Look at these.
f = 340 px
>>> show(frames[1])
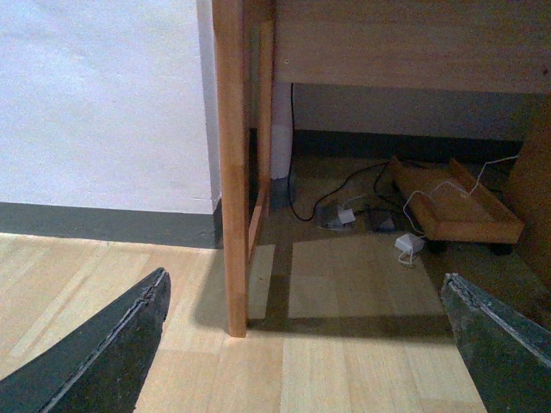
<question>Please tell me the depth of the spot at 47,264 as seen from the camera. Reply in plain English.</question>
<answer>Close to 881mm.</answer>
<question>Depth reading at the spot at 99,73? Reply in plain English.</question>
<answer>Estimated at 686mm.</answer>
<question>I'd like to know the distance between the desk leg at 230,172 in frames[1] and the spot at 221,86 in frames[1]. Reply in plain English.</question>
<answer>I'd say 116mm.</answer>
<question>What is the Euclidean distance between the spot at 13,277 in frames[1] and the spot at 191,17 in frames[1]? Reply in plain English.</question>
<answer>approx 741mm</answer>
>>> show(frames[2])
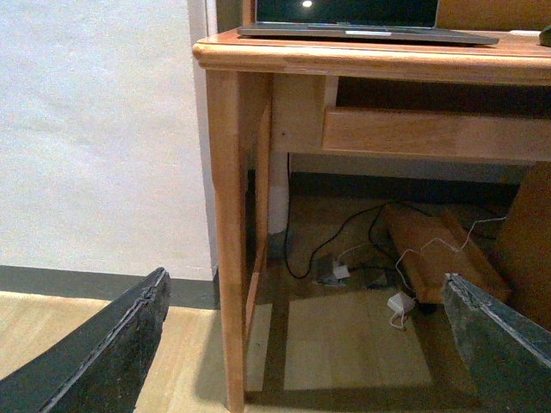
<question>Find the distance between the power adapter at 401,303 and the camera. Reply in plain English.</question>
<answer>Depth: 1000mm.</answer>
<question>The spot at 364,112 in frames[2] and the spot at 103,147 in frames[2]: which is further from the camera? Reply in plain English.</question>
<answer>Looks like the spot at 103,147 in frames[2].</answer>
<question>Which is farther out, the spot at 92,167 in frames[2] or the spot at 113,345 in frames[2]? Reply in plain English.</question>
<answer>The spot at 92,167 in frames[2], I'd say.</answer>
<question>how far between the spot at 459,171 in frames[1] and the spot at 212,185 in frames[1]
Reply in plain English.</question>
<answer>Just about 783mm.</answer>
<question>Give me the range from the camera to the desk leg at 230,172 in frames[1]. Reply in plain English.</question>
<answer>Depth: 483mm.</answer>
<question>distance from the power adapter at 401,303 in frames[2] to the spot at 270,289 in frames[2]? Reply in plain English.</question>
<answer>Roughly 393mm in a straight line.</answer>
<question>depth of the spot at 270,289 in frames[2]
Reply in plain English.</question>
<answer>The depth is 1083mm.</answer>
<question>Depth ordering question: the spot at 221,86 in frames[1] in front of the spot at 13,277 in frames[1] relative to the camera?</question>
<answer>yes</answer>
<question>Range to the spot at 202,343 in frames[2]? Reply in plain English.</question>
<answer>Roughly 906mm from the viewpoint.</answer>
